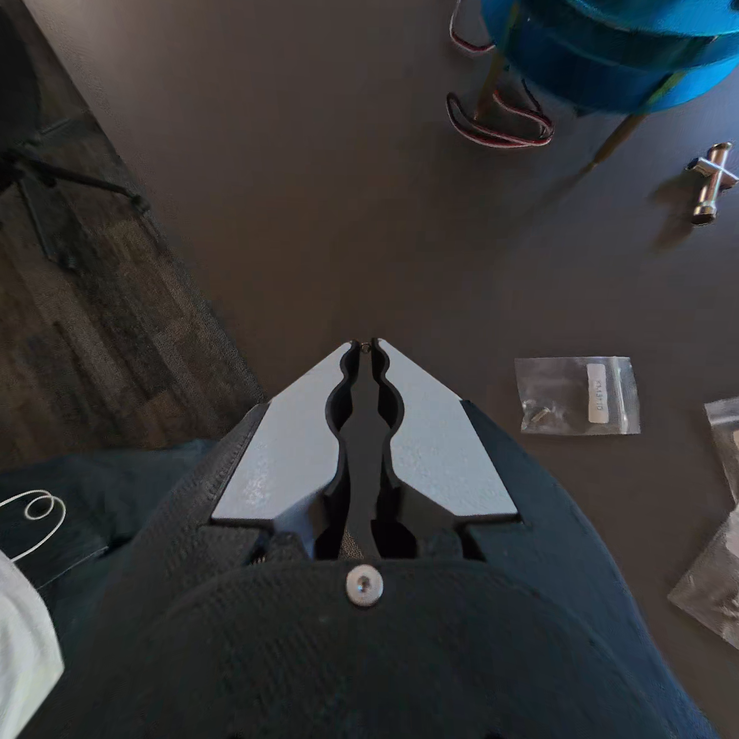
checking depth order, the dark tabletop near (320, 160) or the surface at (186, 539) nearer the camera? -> the surface at (186, 539)
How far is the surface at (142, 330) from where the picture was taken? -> 1.255 metres
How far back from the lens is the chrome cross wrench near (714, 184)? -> 0.167 metres
